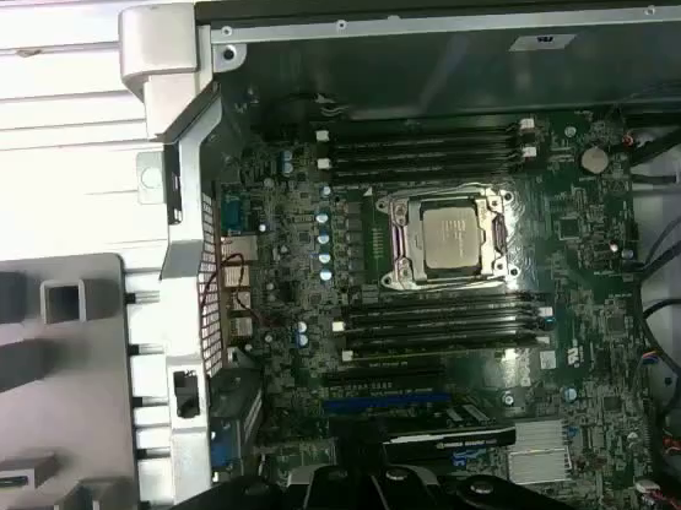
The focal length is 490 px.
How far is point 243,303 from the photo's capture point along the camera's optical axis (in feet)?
1.108

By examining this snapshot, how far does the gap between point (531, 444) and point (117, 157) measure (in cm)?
37.6

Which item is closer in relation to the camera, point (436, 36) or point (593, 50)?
point (436, 36)

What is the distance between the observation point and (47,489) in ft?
1.150

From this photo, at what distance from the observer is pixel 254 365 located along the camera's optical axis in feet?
1.149

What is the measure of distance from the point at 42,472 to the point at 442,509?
0.352 metres

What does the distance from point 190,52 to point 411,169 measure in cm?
19.5

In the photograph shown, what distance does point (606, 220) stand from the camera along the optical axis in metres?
0.367

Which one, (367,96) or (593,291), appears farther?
(593,291)

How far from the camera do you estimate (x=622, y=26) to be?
225 millimetres

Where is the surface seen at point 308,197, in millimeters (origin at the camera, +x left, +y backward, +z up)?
(24, -357, 42)

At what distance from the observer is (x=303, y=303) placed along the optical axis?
35.5cm

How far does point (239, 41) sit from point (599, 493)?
1.272 ft

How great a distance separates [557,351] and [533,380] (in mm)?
29

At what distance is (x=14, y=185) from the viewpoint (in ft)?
1.198

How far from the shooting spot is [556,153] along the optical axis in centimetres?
36.7

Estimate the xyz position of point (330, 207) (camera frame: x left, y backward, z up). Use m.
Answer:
(0.007, -0.357, 0.035)

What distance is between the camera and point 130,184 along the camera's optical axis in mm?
370

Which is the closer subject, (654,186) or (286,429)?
(286,429)

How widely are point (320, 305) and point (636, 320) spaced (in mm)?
236

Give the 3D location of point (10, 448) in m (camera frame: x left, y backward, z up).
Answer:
(0.245, -0.350, -0.144)

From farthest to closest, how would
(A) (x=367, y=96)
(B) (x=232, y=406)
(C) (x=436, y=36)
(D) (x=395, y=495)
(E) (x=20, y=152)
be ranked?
(E) (x=20, y=152), (A) (x=367, y=96), (B) (x=232, y=406), (C) (x=436, y=36), (D) (x=395, y=495)

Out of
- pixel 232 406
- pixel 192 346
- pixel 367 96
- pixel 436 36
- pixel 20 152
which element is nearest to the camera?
pixel 192 346
